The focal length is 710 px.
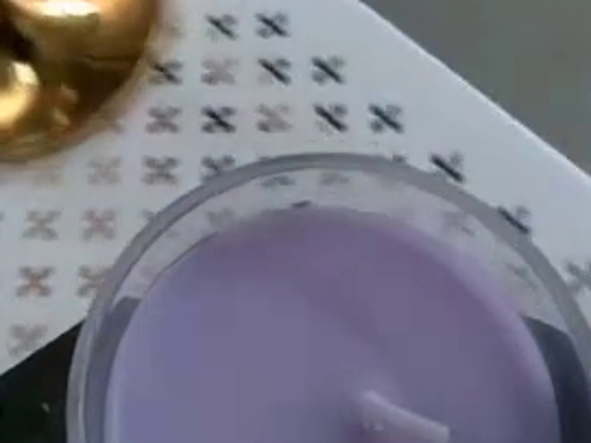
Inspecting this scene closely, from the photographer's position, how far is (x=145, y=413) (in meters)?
0.073

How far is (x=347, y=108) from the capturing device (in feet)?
0.480

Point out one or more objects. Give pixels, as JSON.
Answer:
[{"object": "clear glass jar", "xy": [343, 400]}]

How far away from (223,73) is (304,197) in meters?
0.074

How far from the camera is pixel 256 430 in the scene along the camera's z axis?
73mm

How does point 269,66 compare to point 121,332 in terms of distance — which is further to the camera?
point 269,66

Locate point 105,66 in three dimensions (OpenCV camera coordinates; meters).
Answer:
(-0.039, -0.031, 0.140)

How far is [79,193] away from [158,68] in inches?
1.26

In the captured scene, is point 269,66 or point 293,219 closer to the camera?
point 293,219

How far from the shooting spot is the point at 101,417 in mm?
72

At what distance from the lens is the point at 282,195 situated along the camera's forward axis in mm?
82

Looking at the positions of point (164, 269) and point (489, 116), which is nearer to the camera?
point (164, 269)

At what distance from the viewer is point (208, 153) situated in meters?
0.141

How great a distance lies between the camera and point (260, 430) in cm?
7.3

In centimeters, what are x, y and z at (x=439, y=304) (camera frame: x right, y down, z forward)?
(1.6, 0.9, 7.9)

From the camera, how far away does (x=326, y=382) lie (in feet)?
0.246

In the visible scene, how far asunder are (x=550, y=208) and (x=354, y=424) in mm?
82
